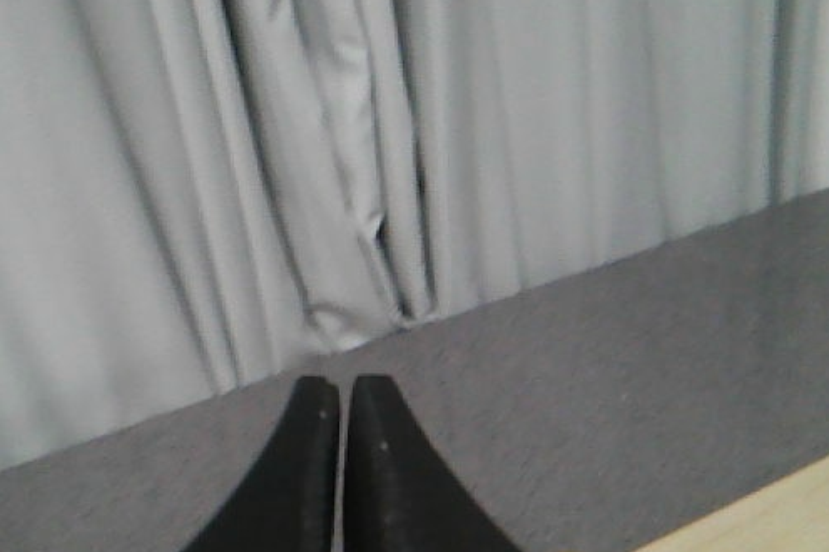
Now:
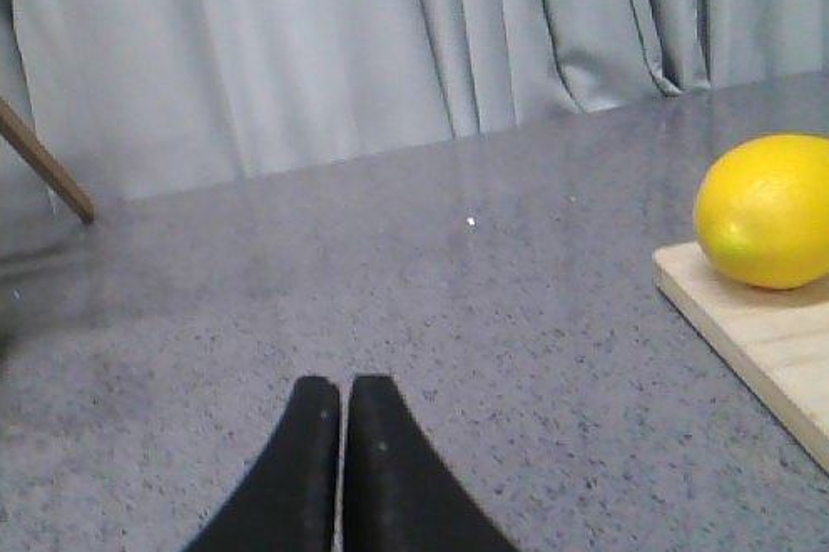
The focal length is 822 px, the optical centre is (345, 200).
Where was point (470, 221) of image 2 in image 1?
out of view
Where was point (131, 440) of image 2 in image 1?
out of view
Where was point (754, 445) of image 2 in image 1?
out of view
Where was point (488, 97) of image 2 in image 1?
[248, 356]
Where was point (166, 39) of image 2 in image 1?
out of view
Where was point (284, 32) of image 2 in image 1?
[32, 321]
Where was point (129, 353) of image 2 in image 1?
out of view
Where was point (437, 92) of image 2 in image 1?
[197, 355]
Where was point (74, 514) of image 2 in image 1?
out of view
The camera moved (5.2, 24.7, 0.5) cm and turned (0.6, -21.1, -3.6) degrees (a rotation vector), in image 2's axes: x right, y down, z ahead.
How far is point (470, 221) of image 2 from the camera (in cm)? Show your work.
In image 1: out of view, so can't triangulate
Depth by eye ≈ 56.1 cm
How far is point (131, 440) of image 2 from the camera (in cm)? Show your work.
In image 1: out of view, so can't triangulate
Depth by eye ≈ 39.0 cm
